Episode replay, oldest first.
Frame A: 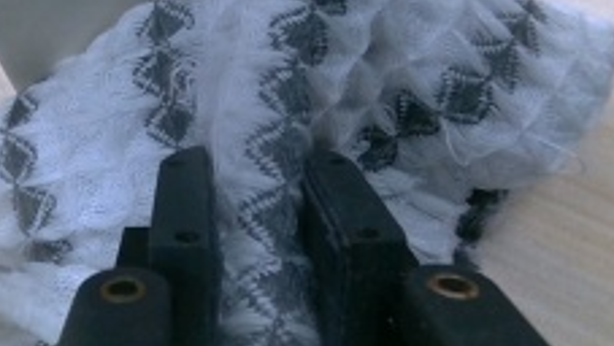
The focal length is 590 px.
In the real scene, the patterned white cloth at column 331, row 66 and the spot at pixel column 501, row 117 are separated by 3.7 cm, point to point.
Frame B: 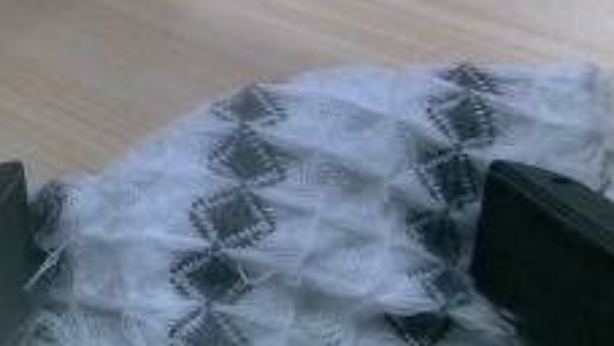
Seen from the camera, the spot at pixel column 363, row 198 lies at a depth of 9.5 cm.
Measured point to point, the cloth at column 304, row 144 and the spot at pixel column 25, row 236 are 4.5 cm apart.
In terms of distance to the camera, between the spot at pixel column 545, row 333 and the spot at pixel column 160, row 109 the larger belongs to the spot at pixel column 160, row 109.
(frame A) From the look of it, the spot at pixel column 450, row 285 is 7.6 cm from the camera.
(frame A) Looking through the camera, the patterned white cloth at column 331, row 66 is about 9.9 cm away.
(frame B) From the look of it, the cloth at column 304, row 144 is 9.5 cm from the camera.
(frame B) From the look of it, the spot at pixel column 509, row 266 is 8.3 cm from the camera.
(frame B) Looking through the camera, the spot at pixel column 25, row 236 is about 7.7 cm away.
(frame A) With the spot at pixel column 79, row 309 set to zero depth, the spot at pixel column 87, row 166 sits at 4.1 cm.
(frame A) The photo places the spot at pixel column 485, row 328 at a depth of 6.8 cm.
